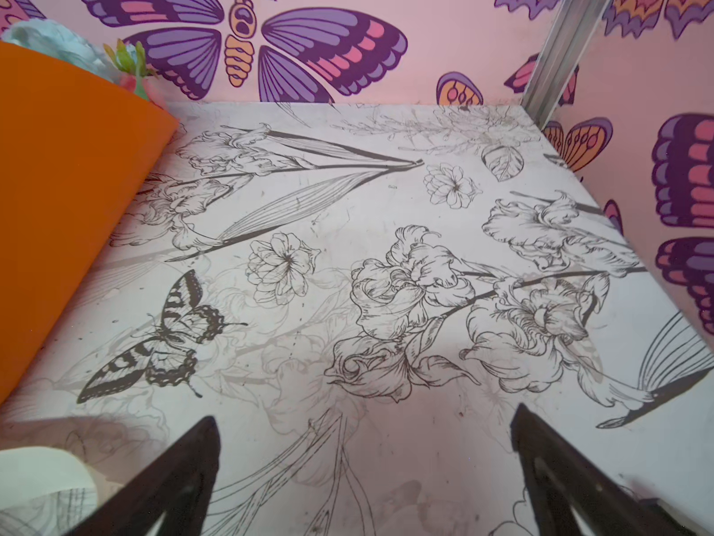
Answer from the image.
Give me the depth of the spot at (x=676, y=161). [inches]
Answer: 10.4in
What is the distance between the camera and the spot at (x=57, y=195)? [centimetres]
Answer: 20.2cm
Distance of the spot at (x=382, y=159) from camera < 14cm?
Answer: no
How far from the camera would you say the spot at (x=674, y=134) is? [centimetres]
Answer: 26.5cm
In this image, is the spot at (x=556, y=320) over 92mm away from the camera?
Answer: yes
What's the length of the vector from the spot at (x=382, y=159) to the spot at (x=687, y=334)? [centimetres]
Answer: 27.8cm
